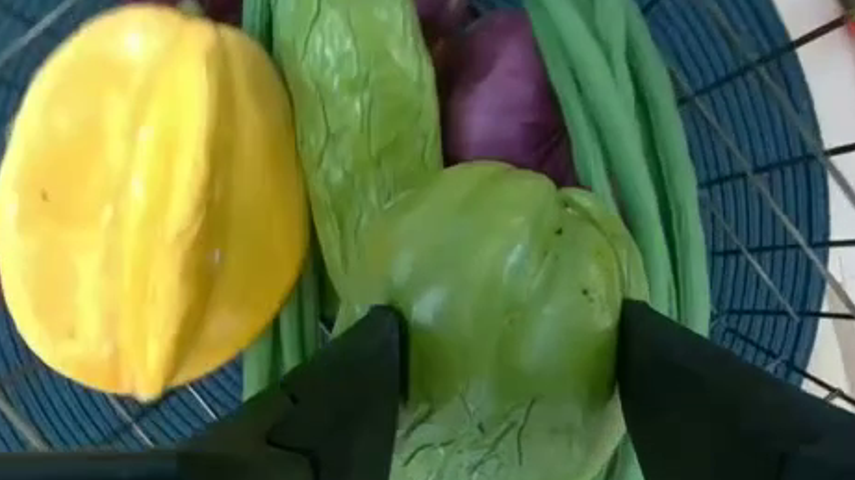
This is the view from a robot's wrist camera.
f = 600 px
Would it be a mistake to describe the green pepper @ (497, 290) as being to the right of the yellow pepper @ (147, 193) in this photo?
Answer: no
Sweeping your eyes left to right across the picture, which one do you see second, the yellow pepper @ (147, 193) or the green pepper @ (497, 290)?
Answer: the green pepper
If a level laser beam moves downward across the image from its top, which of the green pepper @ (497, 290) or the yellow pepper @ (147, 193) does it cross first?
Answer: the yellow pepper
Plotting raw top-origin pixel (x, y) centers on a standard y-up chart, which point sits nearer the chart's top, the green pepper @ (497, 290) or the yellow pepper @ (147, 193)?
Answer: the green pepper
